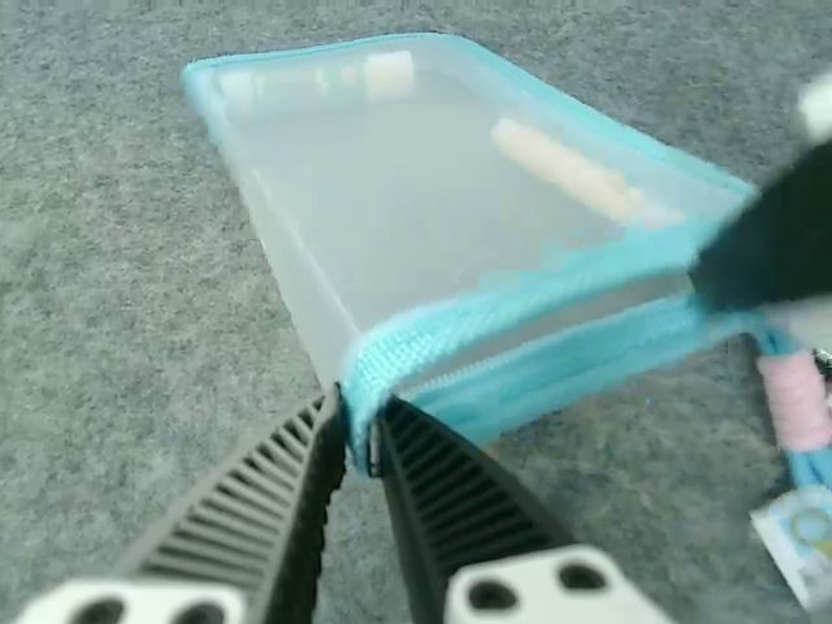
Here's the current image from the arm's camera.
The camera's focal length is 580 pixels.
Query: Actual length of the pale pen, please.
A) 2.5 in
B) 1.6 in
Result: A) 2.5 in
